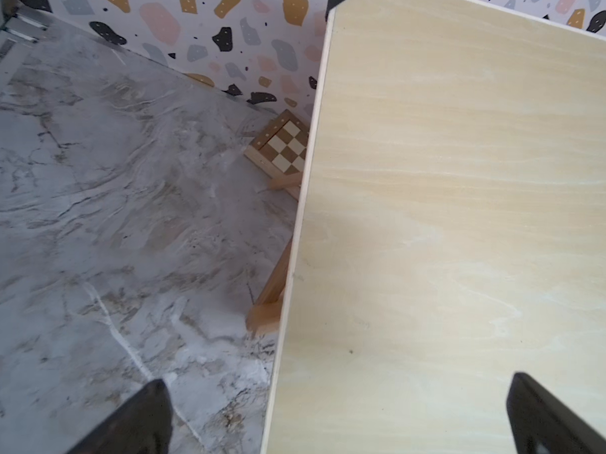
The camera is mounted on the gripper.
| L/R of the pale board at (562, 216) w.r.t. gripper | right |
| lateral move to align with the marble at (74, 270) | left 289 mm |
